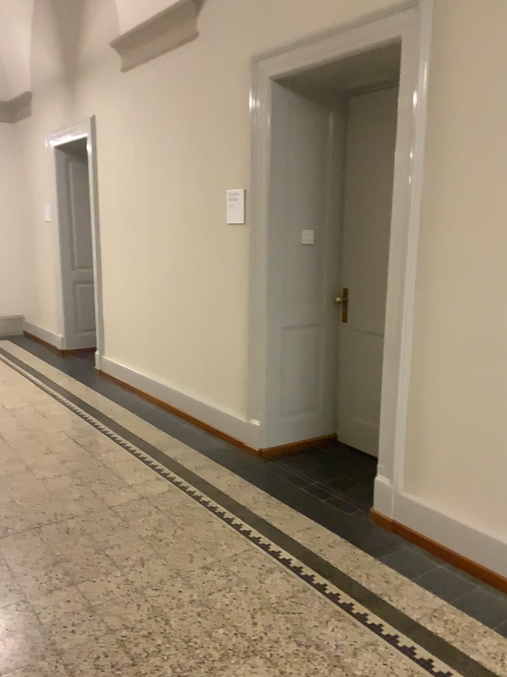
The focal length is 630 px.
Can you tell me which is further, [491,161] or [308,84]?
[308,84]

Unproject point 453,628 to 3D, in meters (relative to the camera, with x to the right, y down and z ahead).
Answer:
(0.76, 1.11, 2.38)

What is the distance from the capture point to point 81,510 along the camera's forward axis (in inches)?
131

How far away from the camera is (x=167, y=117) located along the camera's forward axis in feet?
15.8

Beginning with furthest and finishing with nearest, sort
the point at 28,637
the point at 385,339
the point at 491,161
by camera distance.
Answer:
the point at 385,339 > the point at 491,161 > the point at 28,637

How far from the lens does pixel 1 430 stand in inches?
179

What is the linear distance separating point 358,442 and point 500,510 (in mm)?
1649

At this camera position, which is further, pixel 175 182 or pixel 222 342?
pixel 175 182

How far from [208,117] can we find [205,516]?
267 cm

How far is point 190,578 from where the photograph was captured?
107 inches

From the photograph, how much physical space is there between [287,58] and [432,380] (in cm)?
197

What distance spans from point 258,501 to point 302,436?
915 mm

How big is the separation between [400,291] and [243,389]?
1.51 metres

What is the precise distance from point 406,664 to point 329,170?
9.60ft

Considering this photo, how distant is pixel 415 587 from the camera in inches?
104

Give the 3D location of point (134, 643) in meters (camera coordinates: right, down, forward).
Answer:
(-0.44, 1.12, 2.29)

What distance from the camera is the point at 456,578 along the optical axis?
269cm

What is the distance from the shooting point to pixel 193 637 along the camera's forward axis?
91.6 inches

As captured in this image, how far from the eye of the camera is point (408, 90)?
9.32 ft

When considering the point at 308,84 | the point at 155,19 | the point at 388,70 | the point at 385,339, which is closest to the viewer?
the point at 385,339

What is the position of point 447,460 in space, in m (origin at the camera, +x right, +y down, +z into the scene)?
(0.90, 0.56, 2.88)

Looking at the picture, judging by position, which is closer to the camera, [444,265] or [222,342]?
[444,265]

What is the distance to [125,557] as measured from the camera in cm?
287
